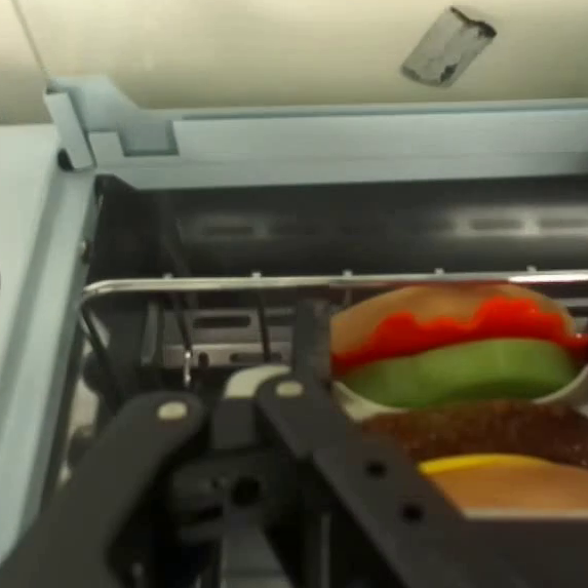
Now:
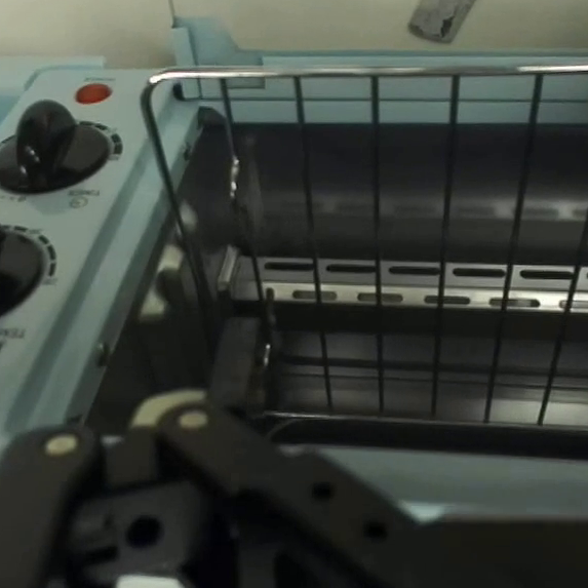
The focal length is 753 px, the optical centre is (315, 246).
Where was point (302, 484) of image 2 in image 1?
on the gripper
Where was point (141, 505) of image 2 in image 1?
on the gripper
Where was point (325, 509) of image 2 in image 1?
on the gripper
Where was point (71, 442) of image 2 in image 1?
on the gripper
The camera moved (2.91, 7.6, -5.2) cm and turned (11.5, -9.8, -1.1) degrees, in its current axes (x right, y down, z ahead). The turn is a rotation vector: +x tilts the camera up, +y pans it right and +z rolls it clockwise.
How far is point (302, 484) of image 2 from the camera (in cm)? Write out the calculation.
In image 1: it moves with the camera, so can't triangulate
Depth by eye ~ 9.3 cm
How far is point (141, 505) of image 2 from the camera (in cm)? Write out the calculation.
In image 1: it moves with the camera, so can't triangulate
Depth by eye ~ 11.3 cm
